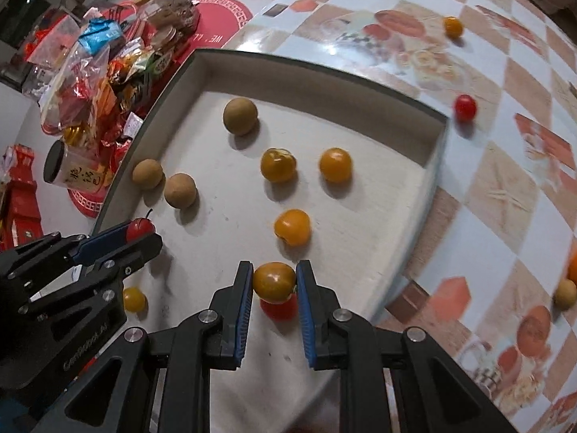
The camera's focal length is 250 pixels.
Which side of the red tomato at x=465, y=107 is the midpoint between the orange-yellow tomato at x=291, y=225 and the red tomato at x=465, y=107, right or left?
left
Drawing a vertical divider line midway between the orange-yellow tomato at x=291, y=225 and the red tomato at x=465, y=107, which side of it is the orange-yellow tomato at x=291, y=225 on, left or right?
left
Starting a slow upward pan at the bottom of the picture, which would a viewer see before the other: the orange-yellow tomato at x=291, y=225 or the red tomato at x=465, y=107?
the orange-yellow tomato
